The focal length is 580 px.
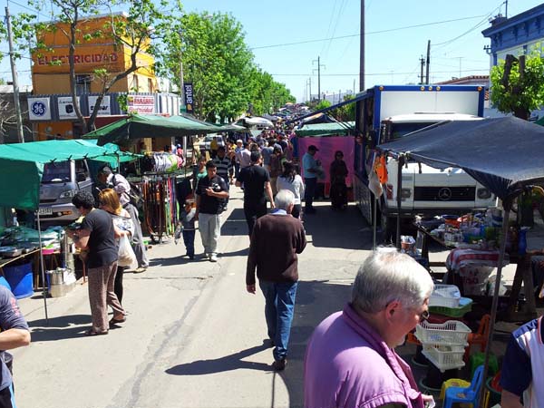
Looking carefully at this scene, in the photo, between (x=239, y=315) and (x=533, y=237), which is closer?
(x=239, y=315)

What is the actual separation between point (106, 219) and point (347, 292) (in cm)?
368

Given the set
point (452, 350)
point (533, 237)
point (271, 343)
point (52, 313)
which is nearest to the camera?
point (452, 350)

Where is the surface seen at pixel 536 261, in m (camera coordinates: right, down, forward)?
(3.64, 0.79, 7.75)

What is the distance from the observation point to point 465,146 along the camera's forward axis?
5950mm

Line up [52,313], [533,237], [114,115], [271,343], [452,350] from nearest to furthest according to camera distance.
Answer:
[452,350]
[271,343]
[52,313]
[533,237]
[114,115]

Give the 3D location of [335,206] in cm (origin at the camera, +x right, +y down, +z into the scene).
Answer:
(176, 6, 1600)

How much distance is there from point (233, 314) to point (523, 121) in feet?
14.5

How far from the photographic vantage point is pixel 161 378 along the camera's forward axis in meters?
5.82

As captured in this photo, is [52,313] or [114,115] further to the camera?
[114,115]

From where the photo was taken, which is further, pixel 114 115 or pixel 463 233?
pixel 114 115

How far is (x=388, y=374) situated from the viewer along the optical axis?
2.03 m

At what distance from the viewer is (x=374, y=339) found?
214cm

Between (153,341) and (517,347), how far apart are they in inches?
187

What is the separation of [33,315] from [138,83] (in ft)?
98.1

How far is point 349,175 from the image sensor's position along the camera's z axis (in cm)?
1660

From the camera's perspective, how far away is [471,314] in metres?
6.57

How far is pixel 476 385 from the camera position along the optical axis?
4711 mm

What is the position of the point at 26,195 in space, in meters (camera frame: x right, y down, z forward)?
(-3.08, -0.11, 7.40)

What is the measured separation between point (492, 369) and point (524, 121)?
3241 millimetres

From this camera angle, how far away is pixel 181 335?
7.01 meters

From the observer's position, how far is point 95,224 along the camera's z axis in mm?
6649

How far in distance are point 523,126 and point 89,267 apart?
526 centimetres
